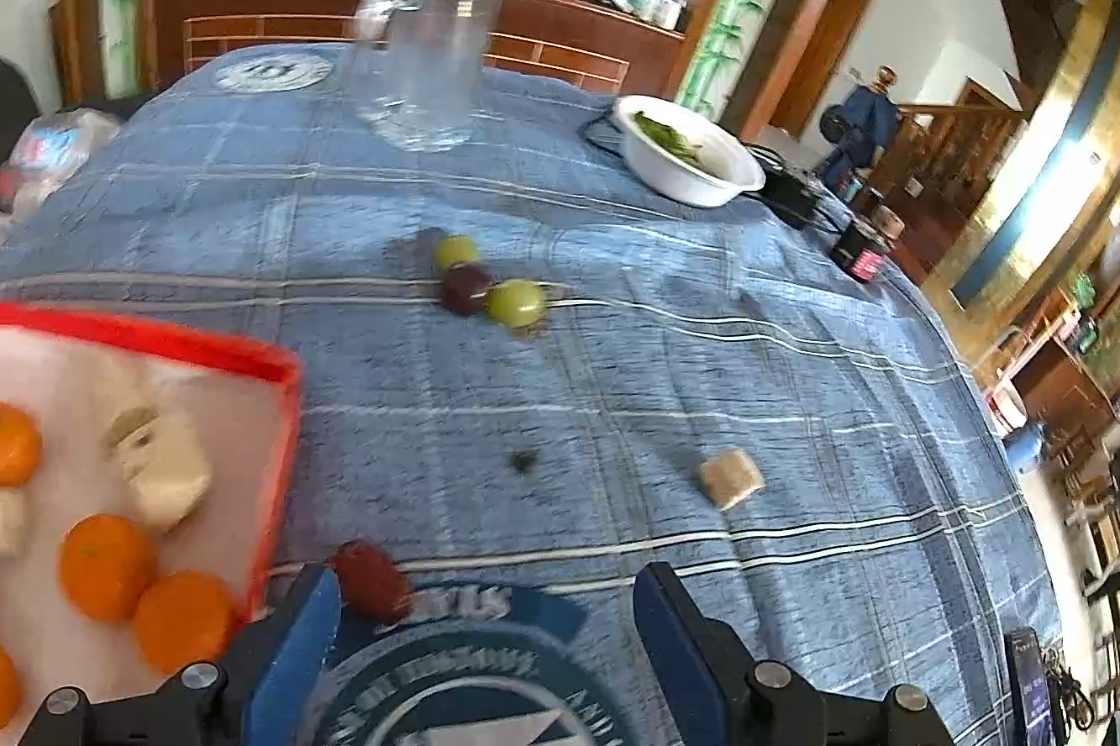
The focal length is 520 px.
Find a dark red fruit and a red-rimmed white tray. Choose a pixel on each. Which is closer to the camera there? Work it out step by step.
Dark red fruit: pixel (467, 284), depth ≈ 24.9 cm
Red-rimmed white tray: pixel (243, 409), depth ≈ 19.2 cm
Comparison: 19.2 < 24.9
Closer to the camera: red-rimmed white tray
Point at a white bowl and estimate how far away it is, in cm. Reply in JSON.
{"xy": [723, 154], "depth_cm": 41.8}
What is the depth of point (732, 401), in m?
0.271
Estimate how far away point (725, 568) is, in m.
0.208
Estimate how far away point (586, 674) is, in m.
0.173
